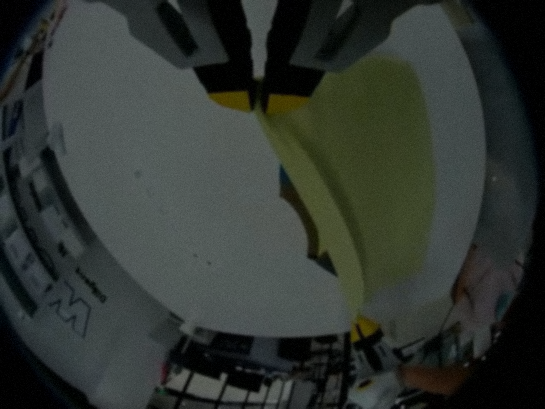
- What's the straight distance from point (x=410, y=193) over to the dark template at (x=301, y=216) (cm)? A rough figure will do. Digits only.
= 15
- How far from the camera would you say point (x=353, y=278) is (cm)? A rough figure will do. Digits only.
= 26
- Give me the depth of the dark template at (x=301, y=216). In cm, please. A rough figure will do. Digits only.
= 24
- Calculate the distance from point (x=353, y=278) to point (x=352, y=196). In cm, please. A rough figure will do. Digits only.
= 17
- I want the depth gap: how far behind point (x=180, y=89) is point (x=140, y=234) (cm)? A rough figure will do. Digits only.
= 19
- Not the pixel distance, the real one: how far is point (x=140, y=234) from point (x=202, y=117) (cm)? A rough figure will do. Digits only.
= 35
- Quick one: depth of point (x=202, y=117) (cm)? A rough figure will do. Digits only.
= 20
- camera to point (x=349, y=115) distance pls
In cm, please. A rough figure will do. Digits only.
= 14
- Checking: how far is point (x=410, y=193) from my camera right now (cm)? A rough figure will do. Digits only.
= 17
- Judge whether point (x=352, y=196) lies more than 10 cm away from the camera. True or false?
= True
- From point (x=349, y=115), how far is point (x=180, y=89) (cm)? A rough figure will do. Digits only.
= 20
